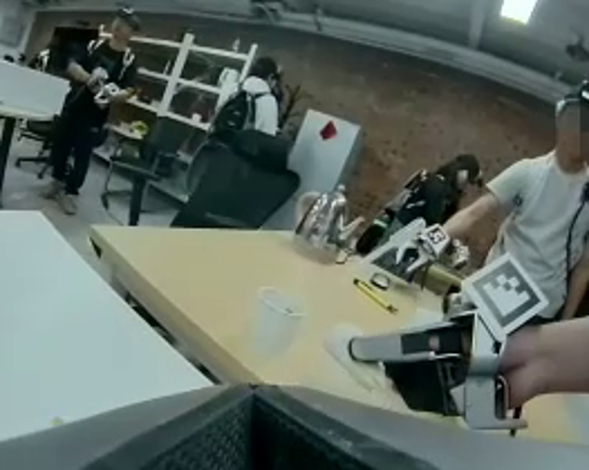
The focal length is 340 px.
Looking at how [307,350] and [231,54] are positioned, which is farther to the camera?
[231,54]

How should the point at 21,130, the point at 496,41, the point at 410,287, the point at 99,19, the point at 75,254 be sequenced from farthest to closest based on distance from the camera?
the point at 99,19, the point at 21,130, the point at 496,41, the point at 410,287, the point at 75,254

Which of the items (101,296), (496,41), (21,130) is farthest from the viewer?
(21,130)

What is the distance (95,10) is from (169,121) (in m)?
2.87

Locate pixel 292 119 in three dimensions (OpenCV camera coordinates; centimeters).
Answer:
(-0.7, -128.1, 365.2)

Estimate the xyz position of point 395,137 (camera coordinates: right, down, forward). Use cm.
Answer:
(104.3, -98.6, 337.8)

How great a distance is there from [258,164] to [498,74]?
2.79 m

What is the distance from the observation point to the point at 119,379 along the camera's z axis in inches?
11.08

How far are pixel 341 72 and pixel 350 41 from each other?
1.254 feet

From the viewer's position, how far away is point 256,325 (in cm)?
44.4

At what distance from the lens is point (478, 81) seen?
314.5 cm

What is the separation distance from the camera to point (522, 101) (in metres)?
3.02

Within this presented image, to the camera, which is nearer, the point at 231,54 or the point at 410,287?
the point at 410,287

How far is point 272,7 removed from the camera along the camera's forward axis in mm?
3414

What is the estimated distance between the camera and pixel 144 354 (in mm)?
331

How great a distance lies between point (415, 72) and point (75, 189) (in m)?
3.54

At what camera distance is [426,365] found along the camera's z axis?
1.047ft

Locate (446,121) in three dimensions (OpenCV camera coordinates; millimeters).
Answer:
(1552, -1120, 3240)

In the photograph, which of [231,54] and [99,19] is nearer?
[231,54]

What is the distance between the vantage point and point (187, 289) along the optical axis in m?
0.52

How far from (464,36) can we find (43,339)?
4059mm

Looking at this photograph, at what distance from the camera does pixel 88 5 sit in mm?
4067

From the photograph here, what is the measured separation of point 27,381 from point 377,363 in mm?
328
